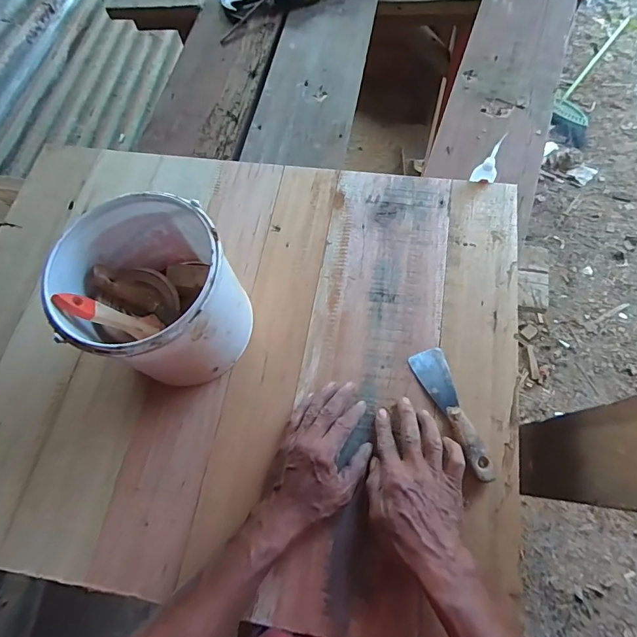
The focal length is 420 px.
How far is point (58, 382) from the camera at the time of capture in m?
0.588

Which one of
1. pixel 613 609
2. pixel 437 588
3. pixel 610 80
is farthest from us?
pixel 610 80

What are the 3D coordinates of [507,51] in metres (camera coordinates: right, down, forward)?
(0.361, -0.510, 0.775)

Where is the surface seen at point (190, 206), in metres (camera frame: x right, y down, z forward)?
(-0.137, -0.121, 0.448)

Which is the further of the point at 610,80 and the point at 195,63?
the point at 610,80

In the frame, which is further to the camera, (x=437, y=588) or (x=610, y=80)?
(x=610, y=80)

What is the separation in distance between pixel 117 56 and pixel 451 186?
1863 millimetres

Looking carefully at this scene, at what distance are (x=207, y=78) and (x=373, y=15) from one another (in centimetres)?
37.7

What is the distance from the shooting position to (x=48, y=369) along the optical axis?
1.964 feet

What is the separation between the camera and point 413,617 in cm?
47.7

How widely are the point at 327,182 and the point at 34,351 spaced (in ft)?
1.648

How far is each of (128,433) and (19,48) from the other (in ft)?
6.549

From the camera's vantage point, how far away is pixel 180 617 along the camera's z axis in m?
0.427

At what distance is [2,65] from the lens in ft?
5.366

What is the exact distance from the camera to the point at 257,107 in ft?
2.567

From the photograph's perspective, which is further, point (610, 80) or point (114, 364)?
point (610, 80)

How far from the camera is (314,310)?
603 millimetres

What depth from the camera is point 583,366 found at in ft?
4.523

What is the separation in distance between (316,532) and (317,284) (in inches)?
12.41

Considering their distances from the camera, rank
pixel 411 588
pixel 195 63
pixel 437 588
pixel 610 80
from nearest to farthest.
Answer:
pixel 437 588
pixel 411 588
pixel 195 63
pixel 610 80

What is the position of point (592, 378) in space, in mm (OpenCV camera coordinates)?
(865, 185, 1357)

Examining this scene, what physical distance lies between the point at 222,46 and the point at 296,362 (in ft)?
2.310

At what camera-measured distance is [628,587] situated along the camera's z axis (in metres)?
1.182
